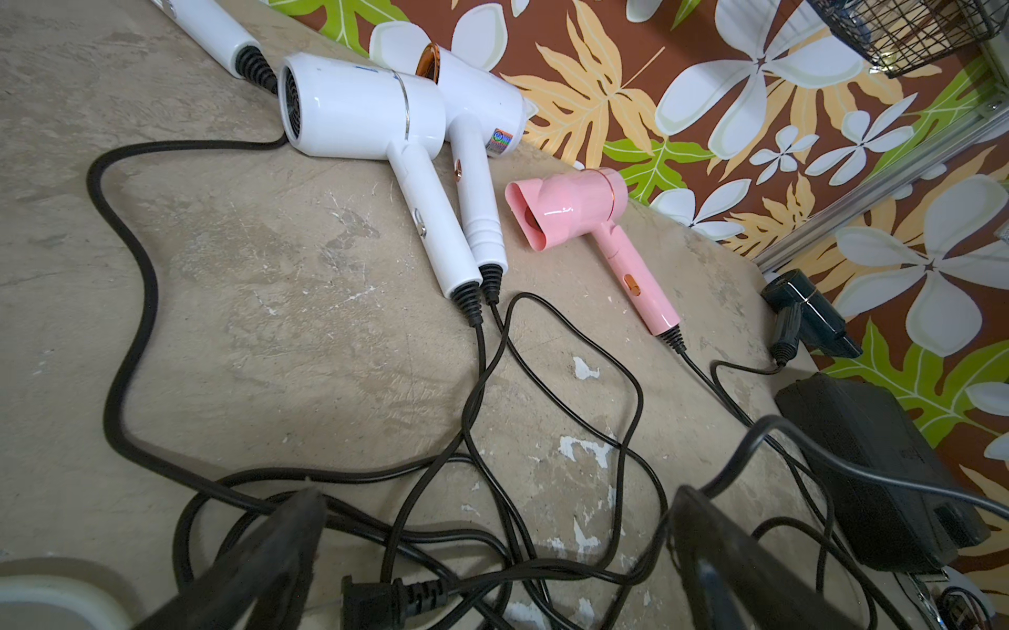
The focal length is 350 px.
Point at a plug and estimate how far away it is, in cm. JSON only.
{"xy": [380, 605], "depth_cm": 14.9}
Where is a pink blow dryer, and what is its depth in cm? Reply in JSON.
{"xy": [562, 206], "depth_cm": 34.4}
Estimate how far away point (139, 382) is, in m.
0.17
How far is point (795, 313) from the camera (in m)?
0.57
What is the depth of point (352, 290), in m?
0.25
